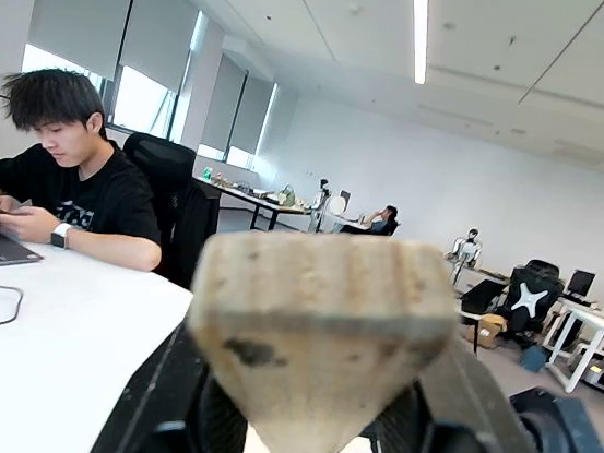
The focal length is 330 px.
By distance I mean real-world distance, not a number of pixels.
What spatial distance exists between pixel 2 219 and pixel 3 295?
30.2 centimetres

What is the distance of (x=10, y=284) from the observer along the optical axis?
2.040 ft

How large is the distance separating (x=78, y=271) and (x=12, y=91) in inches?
18.86

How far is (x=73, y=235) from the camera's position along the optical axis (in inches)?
32.68

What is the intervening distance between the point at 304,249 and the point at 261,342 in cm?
1.7

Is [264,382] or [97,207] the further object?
[97,207]

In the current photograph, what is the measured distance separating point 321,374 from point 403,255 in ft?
0.09

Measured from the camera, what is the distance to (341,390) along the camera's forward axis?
0.206ft

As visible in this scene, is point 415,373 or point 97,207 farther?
point 97,207

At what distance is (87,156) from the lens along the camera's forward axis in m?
0.96

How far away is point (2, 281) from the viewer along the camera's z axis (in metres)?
0.62

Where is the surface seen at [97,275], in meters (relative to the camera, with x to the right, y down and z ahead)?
(-0.479, 0.116, 0.767)

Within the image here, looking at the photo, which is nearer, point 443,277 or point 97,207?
point 443,277

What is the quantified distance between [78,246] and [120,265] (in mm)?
109

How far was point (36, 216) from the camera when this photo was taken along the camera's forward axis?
810 mm

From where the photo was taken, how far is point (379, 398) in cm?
6.0

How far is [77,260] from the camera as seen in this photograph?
807mm

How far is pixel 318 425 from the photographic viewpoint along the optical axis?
8.0cm

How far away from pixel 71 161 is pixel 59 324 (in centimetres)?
55.2

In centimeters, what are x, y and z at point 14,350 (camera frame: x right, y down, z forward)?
(-42.1, 18.2, 46.7)

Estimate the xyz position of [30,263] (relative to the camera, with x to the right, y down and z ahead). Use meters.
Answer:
(-0.597, 0.082, 0.719)
